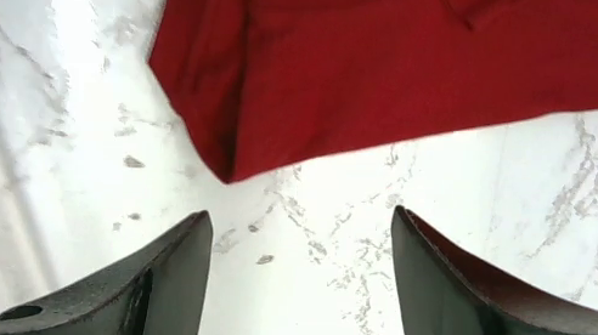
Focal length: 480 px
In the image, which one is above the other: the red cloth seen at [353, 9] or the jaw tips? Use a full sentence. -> The red cloth seen at [353, 9] appears above the jaw tips in the image.
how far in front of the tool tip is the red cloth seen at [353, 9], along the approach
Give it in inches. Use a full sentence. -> Moving straight along its axis, the tool tip reaches the level of the red cloth seen at [353, 9] after 5.6 in.
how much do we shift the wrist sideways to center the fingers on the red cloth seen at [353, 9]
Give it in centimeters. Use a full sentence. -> I need to move sideways to line up with the red cloth seen at [353, 9], and the move is 2.8 cm right.
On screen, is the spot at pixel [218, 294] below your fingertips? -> Yes.
